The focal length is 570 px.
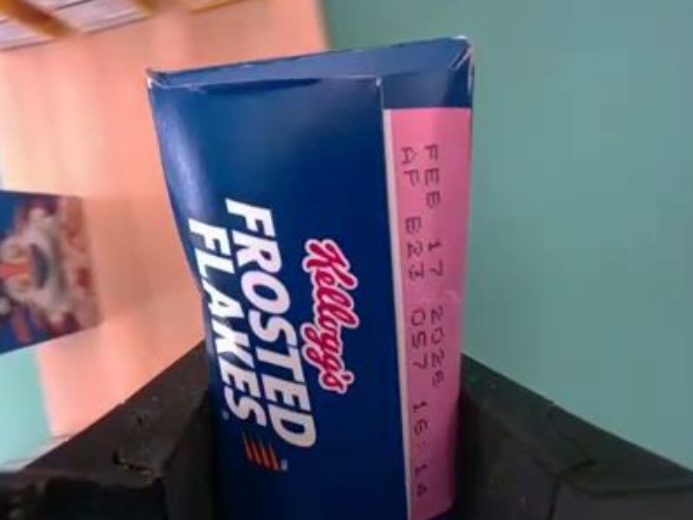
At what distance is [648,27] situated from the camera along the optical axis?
0.289 metres

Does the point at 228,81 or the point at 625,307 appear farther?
the point at 625,307

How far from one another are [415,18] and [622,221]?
0.145 meters

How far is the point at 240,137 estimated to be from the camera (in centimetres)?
6.3

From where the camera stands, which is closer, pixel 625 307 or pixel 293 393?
pixel 293 393

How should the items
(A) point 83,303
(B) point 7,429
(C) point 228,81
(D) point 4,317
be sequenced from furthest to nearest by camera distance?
(B) point 7,429
(A) point 83,303
(D) point 4,317
(C) point 228,81

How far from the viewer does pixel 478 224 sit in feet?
0.998

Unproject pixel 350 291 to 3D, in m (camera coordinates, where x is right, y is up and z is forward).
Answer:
(0.000, -0.004, 0.067)

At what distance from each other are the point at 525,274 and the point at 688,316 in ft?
0.246

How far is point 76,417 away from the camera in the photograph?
0.297 meters

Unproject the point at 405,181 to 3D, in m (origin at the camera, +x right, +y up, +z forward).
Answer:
(0.006, 0.009, 0.064)

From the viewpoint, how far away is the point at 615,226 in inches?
11.63

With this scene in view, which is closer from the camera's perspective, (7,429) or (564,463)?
(564,463)

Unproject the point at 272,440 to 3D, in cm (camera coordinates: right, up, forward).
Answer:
(-1.0, -2.3, 7.3)

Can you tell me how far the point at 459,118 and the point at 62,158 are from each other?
0.933ft

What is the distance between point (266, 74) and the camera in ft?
0.203

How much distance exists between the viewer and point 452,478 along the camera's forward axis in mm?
81

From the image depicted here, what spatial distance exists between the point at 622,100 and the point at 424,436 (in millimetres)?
268

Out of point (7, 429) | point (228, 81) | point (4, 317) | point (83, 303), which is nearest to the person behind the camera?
point (228, 81)

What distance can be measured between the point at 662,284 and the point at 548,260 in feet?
0.170

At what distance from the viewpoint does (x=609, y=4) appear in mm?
290

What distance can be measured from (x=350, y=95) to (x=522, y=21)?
0.270 m

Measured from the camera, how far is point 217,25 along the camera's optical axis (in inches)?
10.85
